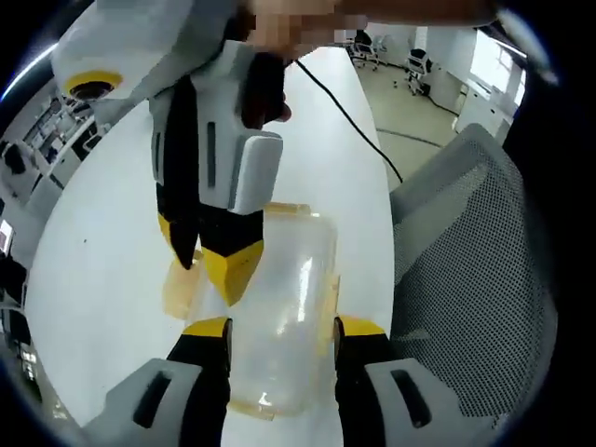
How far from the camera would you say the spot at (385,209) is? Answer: It's about 25 cm away.
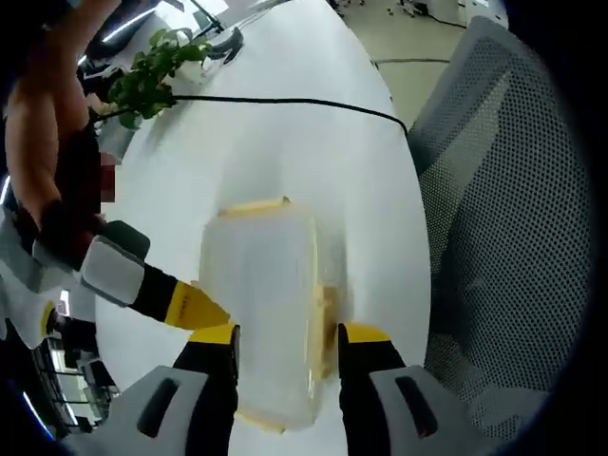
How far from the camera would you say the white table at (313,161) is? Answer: It's about 23 cm away.
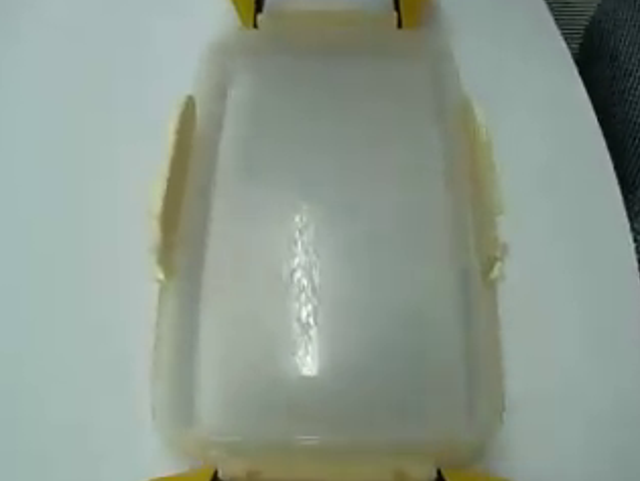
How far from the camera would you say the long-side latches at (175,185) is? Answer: It's about 15 cm away.
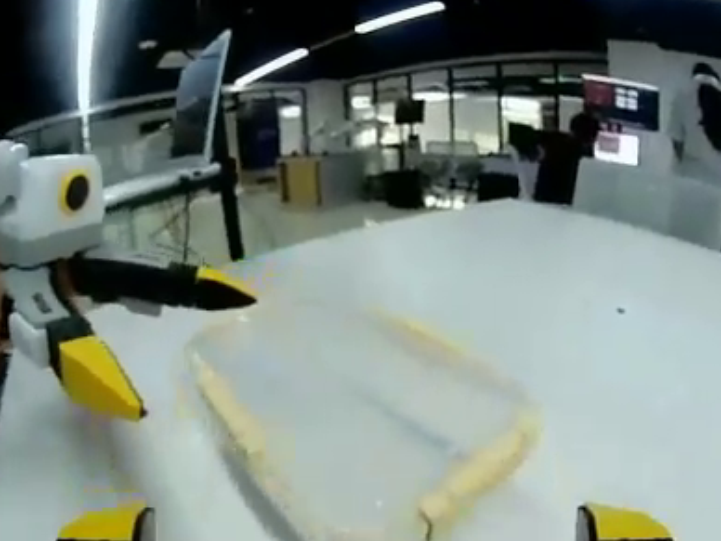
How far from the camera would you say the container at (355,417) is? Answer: It's about 25 cm away.
